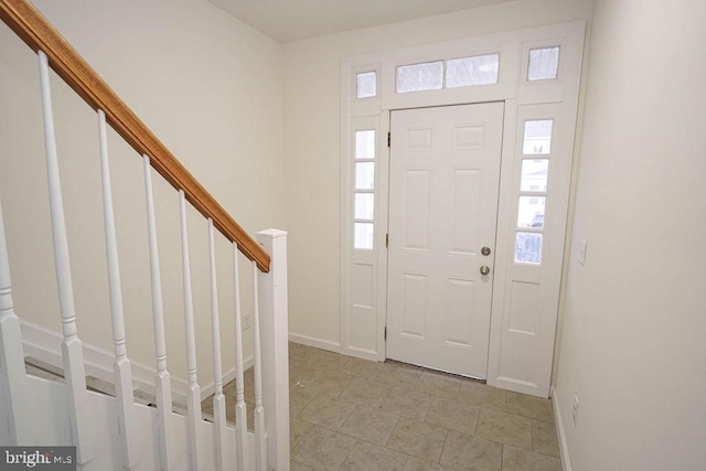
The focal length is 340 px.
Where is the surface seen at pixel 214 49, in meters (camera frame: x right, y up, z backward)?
(-0.95, 1.28, -2.31)

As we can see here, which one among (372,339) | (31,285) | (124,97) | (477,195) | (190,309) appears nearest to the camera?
(190,309)

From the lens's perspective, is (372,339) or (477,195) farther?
(372,339)

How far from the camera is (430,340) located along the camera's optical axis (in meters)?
2.75

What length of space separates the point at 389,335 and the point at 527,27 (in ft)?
8.10

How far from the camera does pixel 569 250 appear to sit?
221 centimetres

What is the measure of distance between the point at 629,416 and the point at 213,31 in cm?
293

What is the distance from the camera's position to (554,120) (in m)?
2.18

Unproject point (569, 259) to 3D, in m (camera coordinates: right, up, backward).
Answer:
(1.43, -0.16, -2.21)

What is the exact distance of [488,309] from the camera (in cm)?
253

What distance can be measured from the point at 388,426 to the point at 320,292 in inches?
51.3

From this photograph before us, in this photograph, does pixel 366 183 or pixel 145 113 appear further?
pixel 366 183

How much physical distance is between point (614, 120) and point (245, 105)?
233cm

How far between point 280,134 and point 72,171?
1.68 m

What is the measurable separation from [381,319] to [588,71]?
2259mm

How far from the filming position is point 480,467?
1818 millimetres

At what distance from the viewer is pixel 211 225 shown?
1125 millimetres

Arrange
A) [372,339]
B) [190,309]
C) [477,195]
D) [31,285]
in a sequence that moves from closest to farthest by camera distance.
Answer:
[190,309]
[31,285]
[477,195]
[372,339]

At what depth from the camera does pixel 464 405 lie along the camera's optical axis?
2332 mm

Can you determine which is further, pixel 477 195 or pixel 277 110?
pixel 277 110

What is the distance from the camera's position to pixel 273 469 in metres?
1.54

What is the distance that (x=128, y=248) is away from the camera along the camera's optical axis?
187 cm

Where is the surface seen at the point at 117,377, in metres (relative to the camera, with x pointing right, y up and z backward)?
(-0.65, -0.39, -0.92)
